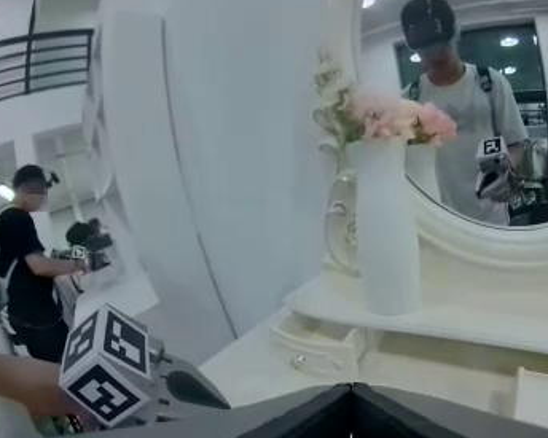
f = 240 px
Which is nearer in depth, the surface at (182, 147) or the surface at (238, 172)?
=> surface at (238, 172)
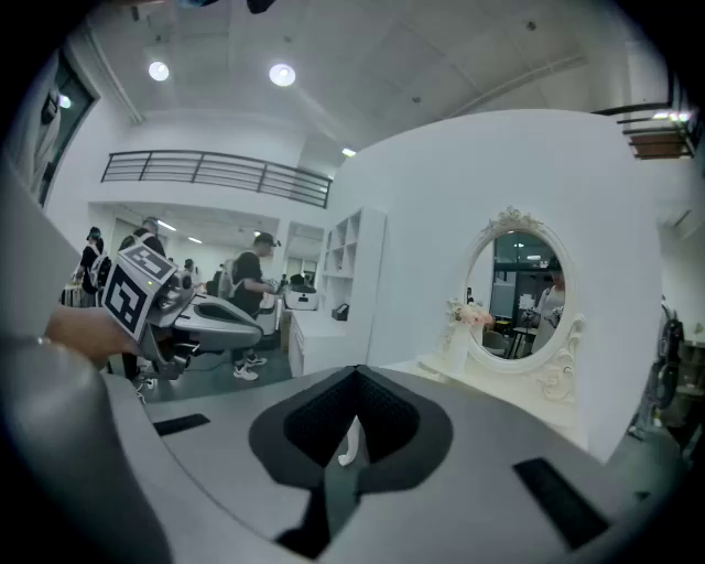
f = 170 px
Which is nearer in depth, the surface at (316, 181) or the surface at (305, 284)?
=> surface at (305, 284)
